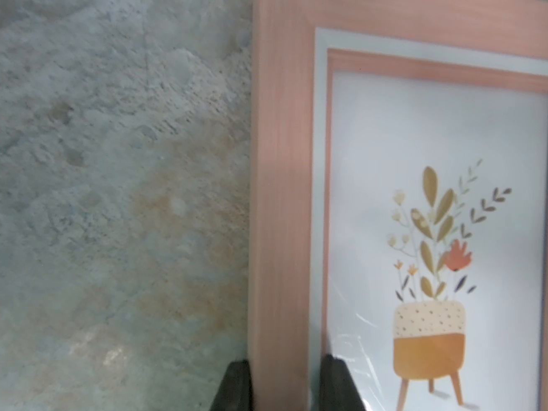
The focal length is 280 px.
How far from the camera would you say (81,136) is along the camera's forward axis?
91 mm

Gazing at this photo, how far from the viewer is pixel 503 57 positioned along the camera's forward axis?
92mm

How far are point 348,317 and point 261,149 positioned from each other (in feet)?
0.200

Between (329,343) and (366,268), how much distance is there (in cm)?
2.7

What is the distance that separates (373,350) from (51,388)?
0.107 m

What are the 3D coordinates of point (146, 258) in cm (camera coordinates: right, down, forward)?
(-4.2, 1.7, 9.4)

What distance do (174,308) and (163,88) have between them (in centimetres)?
6.8

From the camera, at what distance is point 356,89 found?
96 millimetres

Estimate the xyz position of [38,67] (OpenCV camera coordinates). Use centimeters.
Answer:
(-7.1, -3.9, 8.9)

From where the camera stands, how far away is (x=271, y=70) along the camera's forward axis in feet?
0.283

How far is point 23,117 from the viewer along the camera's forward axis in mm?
89

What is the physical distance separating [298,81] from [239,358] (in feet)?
0.292

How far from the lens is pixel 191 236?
0.312ft

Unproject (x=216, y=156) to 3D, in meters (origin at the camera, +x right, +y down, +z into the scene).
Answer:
(-0.019, -0.015, 0.095)

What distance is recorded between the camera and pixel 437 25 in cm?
8.9

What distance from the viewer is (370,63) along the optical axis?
9.2 centimetres

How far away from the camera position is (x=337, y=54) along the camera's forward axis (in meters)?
0.090

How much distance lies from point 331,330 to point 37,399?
97 mm
